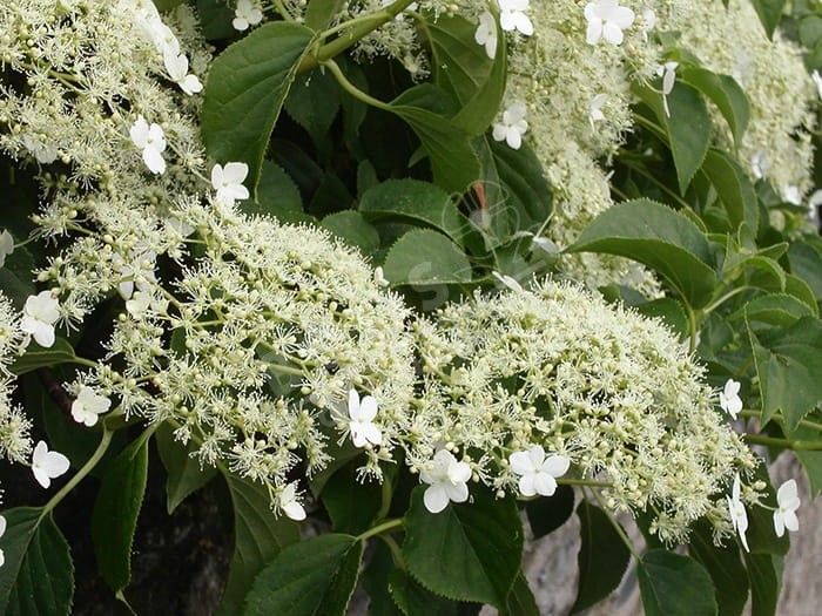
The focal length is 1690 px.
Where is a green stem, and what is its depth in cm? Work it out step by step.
Location: (81, 472)
Edge pixels: (41, 518), (113, 431)
Apparent size = √((113 − 41)² + (518 − 431)²) = 113 px
Physical size ≈ 4.5 cm
Depth = focal length × physical size ÷ apparent size = 1690 × 4.5 ÷ 113 = 67.3 cm
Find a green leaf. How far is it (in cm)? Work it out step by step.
Location: (250, 94)
Edge pixels: (222, 162), (281, 21)
Apparent size = √((281 − 222)² + (162 − 21)²) = 153 px
Physical size ≈ 6.5 cm
Depth = focal length × physical size ÷ apparent size = 1690 × 6.5 ÷ 153 = 71.8 cm
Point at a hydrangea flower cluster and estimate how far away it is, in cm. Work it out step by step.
Location: (575, 404)
Edge pixels: (420, 345), (747, 469)
Apparent size = √((747 − 420)² + (469 − 345)²) = 350 px
Physical size ≈ 14.0 cm
Depth = focal length × physical size ÷ apparent size = 1690 × 14.0 ÷ 350 = 67.6 cm
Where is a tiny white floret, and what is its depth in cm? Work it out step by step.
Location: (738, 513)
Edge pixels: (736, 473), (745, 550)
Apparent size = √((745 − 736)² + (550 − 473)²) = 78 px
Physical size ≈ 3.2 cm
Depth = focal length × physical size ÷ apparent size = 1690 × 3.2 ÷ 78 = 69.3 cm
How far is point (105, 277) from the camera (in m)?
0.659
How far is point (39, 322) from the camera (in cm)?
63.7
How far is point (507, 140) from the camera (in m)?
0.828
